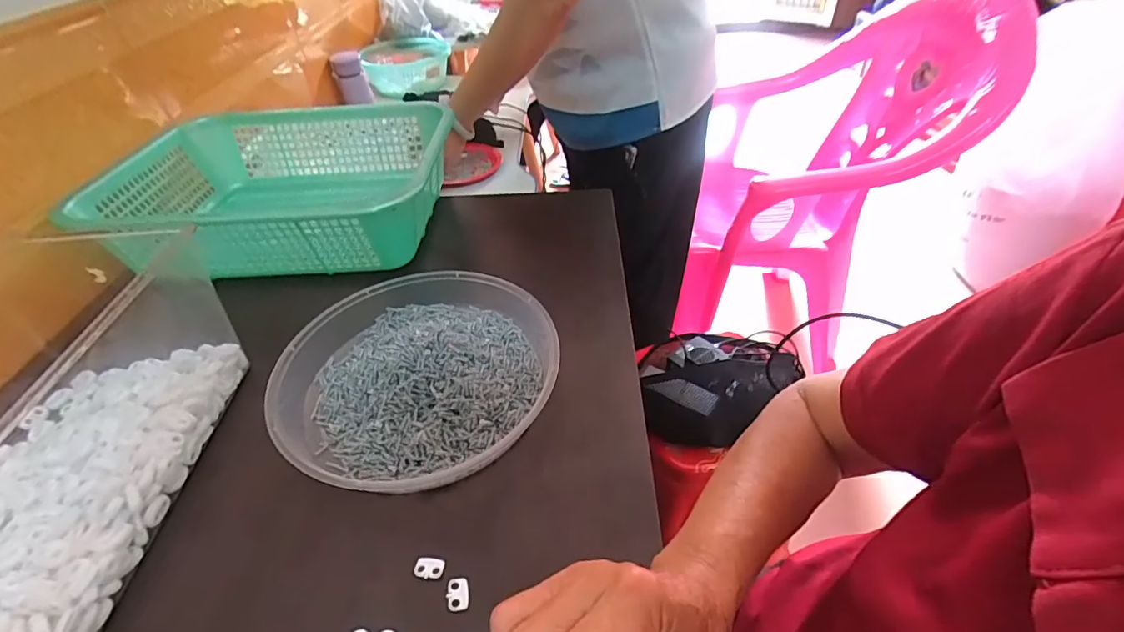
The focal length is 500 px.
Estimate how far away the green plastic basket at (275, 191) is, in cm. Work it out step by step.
Opposite edges: (58, 205), (442, 183)
Physical size ≈ 47.4 cm
Size in pixels = sqrt((442 - 58)^2 + (205 - 183)^2) = 385 px
Depth = focal length * physical size / size in pixels = 500 * 47.4 / 385 = 61.6 cm
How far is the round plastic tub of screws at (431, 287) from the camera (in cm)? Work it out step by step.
Opposite edges: (268, 382), (555, 382)
Physical size ≈ 24.6 cm
Size in pixels = 555 - 268 = 287 px
Depth = focal length * physical size / size in pixels = 500 * 24.6 / 287 = 42.9 cm
